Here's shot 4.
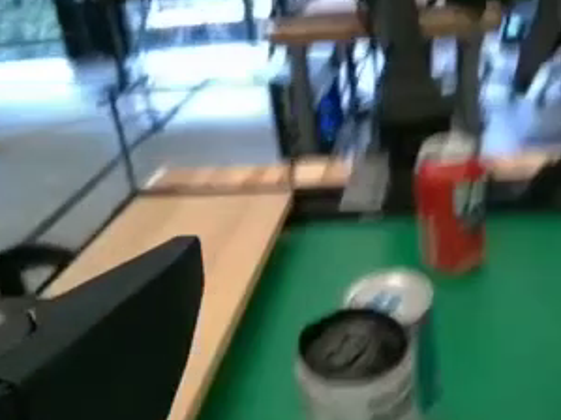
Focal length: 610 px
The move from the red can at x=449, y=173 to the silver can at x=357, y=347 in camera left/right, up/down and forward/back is 8 cm to the left, 8 cm down and 25 cm back.
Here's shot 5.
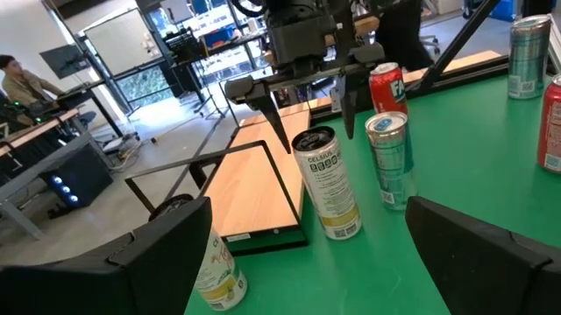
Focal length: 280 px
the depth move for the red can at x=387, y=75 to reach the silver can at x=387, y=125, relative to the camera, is closer
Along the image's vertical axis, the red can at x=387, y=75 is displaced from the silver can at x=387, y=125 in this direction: up.
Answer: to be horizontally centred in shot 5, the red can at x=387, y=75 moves left.
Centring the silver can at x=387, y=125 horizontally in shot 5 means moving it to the left.
